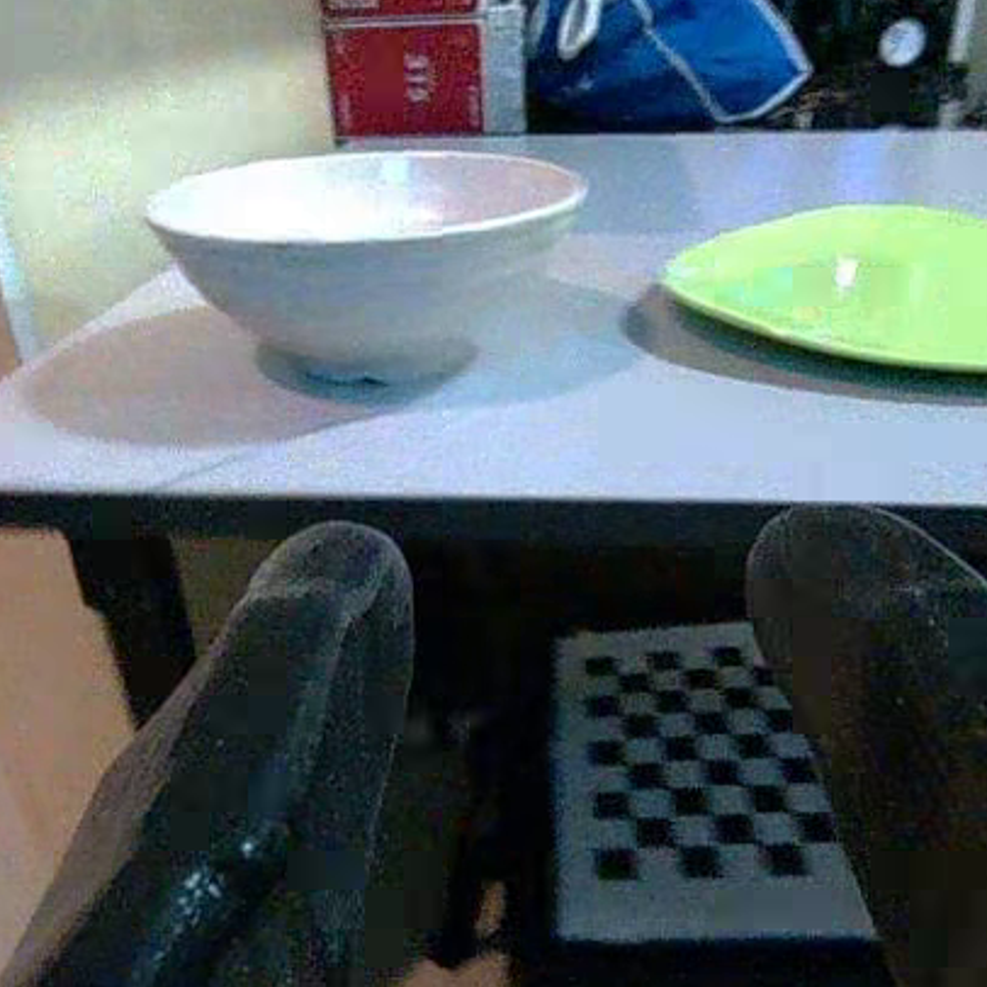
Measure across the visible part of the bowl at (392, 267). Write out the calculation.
Actual size ≈ 12.0 cm
Edges: (181, 267), (538, 267)
Apparent size = 538 − 181 = 357 px
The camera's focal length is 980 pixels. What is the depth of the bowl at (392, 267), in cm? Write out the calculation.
Distance = focal length × actual size / apparent size = 980 × 12.0 / 357 = 32.9 cm
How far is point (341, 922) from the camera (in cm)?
7.2
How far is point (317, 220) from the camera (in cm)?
41.4
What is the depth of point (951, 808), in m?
0.065
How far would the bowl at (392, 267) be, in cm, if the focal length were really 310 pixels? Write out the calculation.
Distance = focal length × actual size / apparent size = 310 × 12.0 / 357 = 10.4 cm
